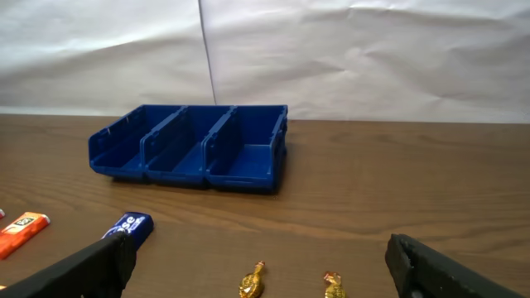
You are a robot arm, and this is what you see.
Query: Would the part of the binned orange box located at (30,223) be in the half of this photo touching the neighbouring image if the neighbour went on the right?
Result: no
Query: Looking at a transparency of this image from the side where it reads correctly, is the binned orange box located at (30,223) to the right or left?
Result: left
